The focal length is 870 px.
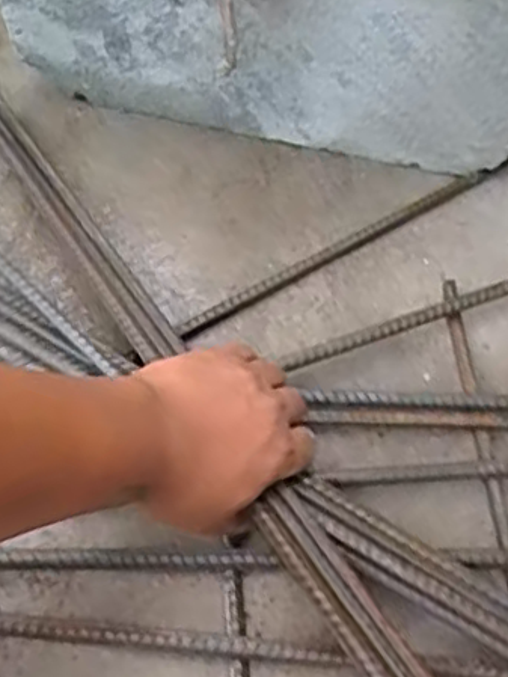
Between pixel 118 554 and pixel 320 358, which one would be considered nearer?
pixel 118 554

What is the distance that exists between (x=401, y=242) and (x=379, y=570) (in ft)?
0.851

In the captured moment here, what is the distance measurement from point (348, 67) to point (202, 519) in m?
0.341

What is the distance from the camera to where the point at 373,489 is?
565mm

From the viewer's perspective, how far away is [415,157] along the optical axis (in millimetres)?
681

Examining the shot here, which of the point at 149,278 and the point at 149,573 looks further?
the point at 149,278

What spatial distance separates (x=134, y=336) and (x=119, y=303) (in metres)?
0.025

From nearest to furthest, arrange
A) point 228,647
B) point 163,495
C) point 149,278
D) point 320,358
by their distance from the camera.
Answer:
1. point 163,495
2. point 228,647
3. point 320,358
4. point 149,278

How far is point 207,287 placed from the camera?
2.097 ft

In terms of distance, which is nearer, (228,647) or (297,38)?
(228,647)

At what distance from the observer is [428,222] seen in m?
0.673

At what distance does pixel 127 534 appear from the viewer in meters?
0.543

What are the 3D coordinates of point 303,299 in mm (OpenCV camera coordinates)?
(36, -29, 634)

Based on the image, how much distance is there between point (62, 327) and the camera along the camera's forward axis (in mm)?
571

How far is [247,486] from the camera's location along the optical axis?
0.473 m

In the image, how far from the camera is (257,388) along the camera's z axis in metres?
0.489

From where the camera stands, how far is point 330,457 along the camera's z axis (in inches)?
22.67

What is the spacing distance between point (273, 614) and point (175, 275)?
0.248m

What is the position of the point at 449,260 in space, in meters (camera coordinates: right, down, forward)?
(0.149, -0.060, 0.662)

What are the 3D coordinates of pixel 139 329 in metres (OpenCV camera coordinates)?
(-0.077, -0.006, 0.588)

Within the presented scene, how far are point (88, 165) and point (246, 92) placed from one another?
14.1 centimetres

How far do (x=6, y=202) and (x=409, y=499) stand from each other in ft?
1.210

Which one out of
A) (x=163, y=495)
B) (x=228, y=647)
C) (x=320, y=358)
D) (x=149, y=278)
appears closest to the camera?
(x=163, y=495)
